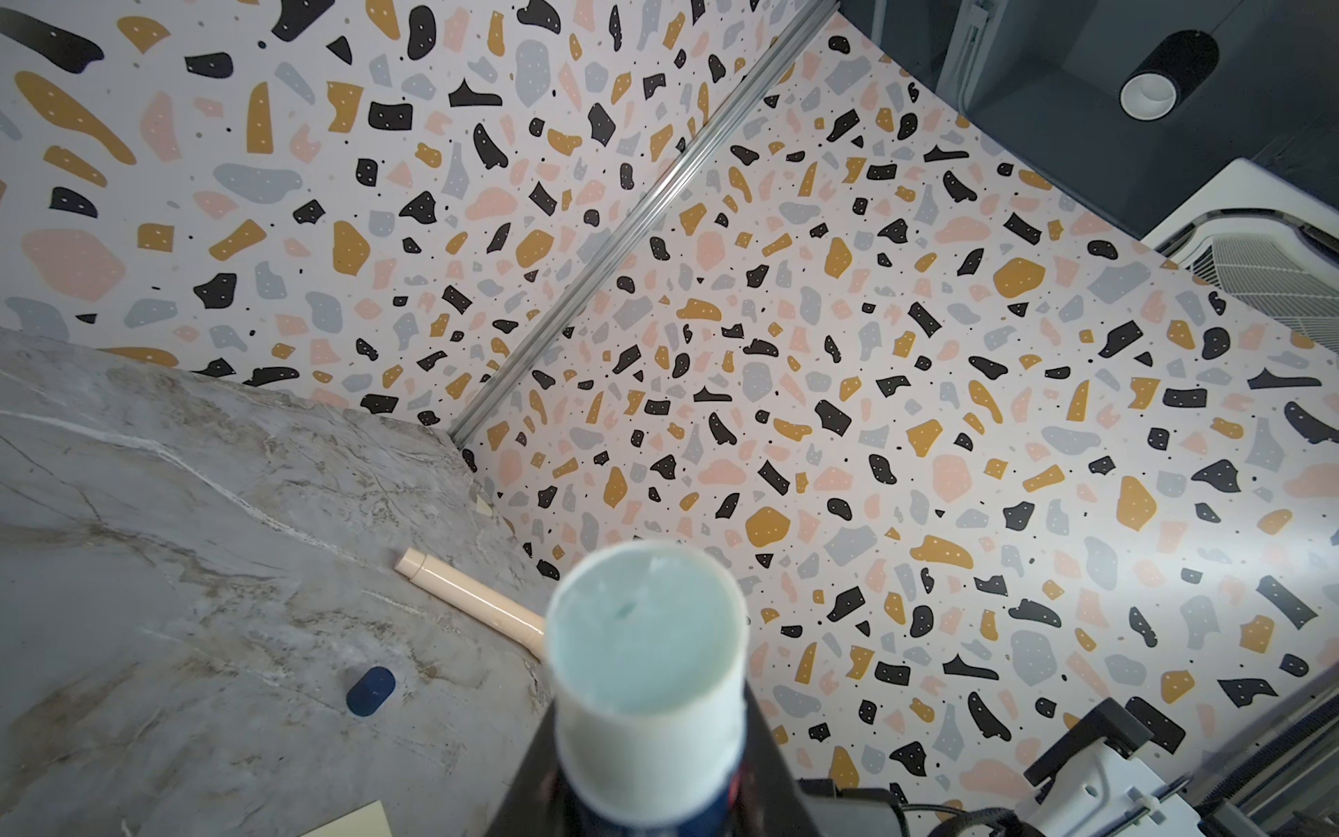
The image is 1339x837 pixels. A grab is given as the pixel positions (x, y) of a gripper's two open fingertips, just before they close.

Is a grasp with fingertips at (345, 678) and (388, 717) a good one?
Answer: Yes

